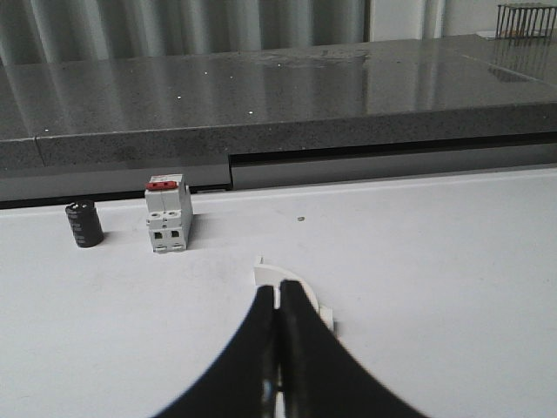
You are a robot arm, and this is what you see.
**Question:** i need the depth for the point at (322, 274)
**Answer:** It's roughly 41.5 centimetres from the lens.

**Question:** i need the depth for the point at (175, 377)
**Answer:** It's roughly 31.8 centimetres from the lens.

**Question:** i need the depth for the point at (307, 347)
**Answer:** It's roughly 8.1 centimetres from the lens.

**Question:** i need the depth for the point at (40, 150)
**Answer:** It's roughly 54.2 centimetres from the lens.

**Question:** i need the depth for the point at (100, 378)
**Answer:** It's roughly 32.2 centimetres from the lens.

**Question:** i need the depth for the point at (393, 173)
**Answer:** It's roughly 59.2 centimetres from the lens.

